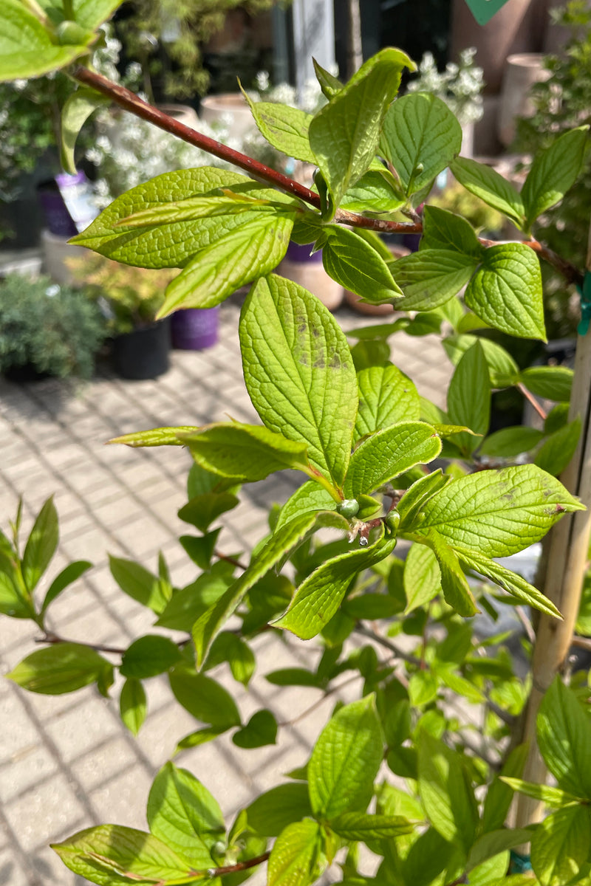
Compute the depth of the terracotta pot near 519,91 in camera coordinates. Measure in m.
4.35 meters
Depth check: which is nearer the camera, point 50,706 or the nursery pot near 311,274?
Point 50,706
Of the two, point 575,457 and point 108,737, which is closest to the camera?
Point 575,457
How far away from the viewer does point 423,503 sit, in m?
1.36 meters
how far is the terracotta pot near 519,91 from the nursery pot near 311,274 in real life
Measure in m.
1.39 meters
